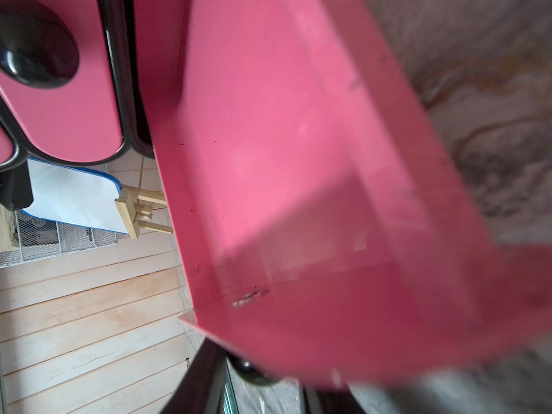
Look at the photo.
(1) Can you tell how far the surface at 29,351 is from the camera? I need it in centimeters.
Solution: about 54.4 cm
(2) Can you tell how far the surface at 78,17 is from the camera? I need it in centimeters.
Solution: about 10.1 cm
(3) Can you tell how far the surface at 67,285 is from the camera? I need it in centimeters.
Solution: about 59.0 cm
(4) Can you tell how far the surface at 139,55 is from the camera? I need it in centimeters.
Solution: about 14.1 cm
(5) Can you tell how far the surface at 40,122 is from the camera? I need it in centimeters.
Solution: about 13.0 cm
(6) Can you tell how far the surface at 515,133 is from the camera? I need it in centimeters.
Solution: about 4.6 cm
